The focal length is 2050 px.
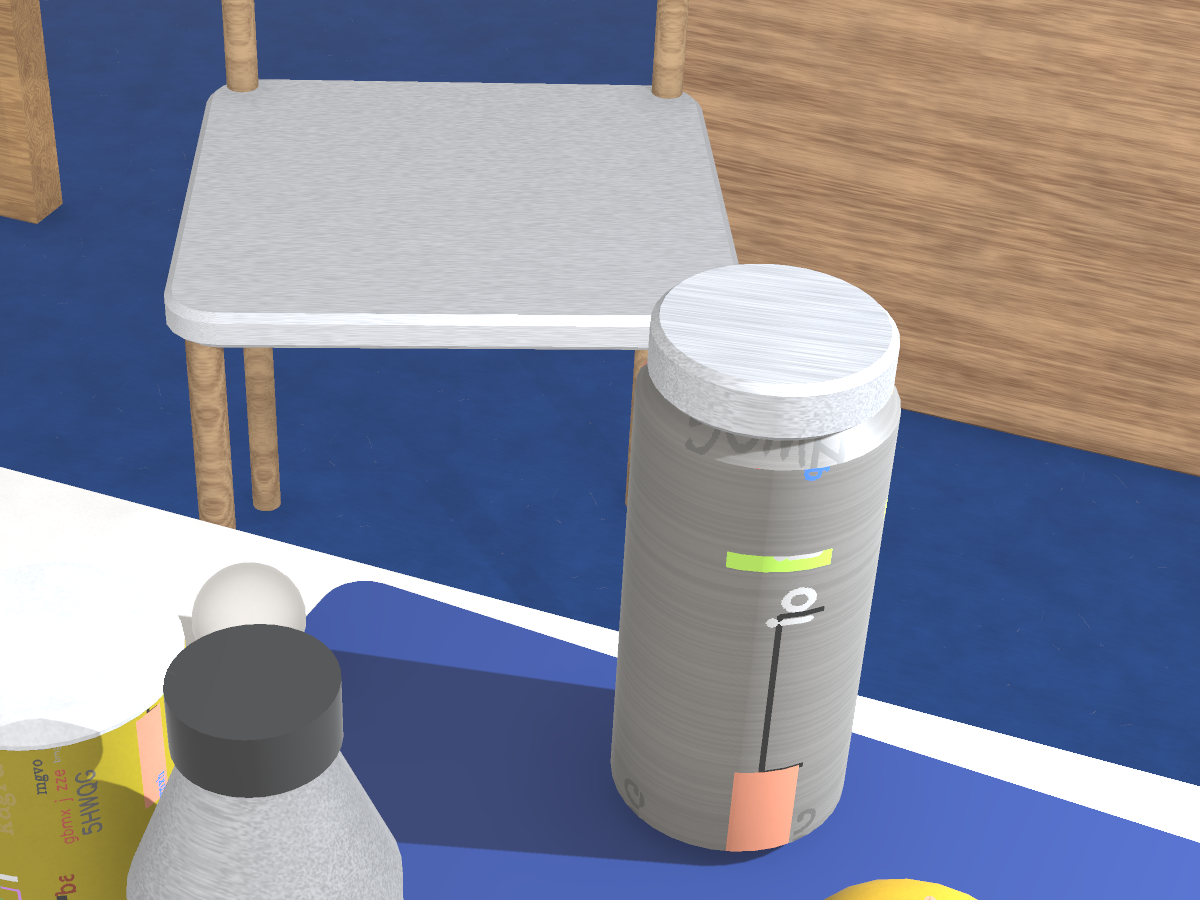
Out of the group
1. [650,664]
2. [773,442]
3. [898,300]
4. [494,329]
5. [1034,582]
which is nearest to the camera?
[773,442]

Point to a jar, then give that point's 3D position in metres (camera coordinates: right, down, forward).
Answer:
(751, 551), at (0.035, 0.023, 0.472)

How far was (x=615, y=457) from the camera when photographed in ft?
7.16

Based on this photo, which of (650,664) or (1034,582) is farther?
(1034,582)

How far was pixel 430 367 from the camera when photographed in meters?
2.31

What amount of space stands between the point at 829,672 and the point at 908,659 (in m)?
1.46

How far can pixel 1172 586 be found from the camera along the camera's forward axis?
2.04 m

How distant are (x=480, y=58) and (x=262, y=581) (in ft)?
8.28

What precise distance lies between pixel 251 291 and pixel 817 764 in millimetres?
1080

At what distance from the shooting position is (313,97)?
181.4 cm

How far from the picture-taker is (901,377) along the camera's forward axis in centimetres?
226.1

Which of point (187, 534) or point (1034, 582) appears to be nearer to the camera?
point (187, 534)

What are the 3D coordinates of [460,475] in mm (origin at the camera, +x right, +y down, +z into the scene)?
(-146, 27, 2143)

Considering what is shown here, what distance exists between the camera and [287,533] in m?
2.05

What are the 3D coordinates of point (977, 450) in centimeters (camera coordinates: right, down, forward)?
(41.0, 0.1, 222.5)

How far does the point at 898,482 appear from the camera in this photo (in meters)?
2.17

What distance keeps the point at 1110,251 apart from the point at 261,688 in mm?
1859

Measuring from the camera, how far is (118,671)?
0.38m
